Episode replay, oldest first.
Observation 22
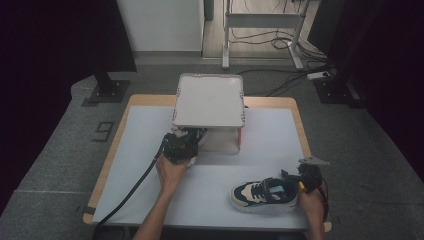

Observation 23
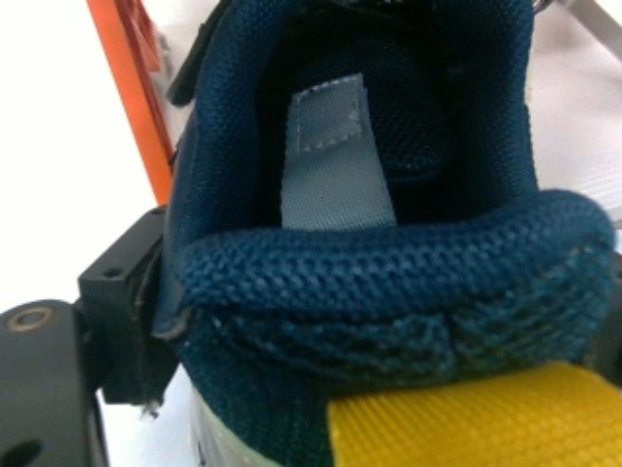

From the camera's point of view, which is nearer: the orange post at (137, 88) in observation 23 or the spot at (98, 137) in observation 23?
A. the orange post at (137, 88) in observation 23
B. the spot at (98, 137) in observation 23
A

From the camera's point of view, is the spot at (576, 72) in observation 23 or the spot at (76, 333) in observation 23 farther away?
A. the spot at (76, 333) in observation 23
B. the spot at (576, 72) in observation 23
B

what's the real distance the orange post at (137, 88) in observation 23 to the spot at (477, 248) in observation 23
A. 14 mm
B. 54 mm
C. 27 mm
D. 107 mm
D

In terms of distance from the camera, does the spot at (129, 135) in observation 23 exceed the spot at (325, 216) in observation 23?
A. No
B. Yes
B

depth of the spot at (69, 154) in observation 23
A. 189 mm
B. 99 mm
A

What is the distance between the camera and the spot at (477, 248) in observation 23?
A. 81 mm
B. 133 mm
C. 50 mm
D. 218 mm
C

